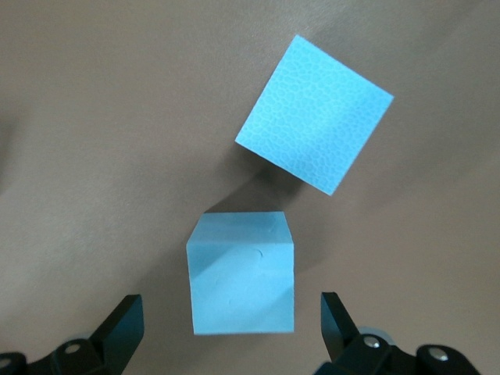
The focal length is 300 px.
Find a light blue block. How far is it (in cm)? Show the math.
Position in the image: (316, 112)
Edges: (283, 168), (345, 66)
Apparent span = √((345 − 283)² + (168 − 66)²) = 119 px
Actual span ≈ 5.9 cm
Depth = focal length × actual span / apparent span = 300 × 5.9 / 119 = 14.9 cm
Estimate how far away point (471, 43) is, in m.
0.200
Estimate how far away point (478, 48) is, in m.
0.201
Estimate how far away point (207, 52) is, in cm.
19.9
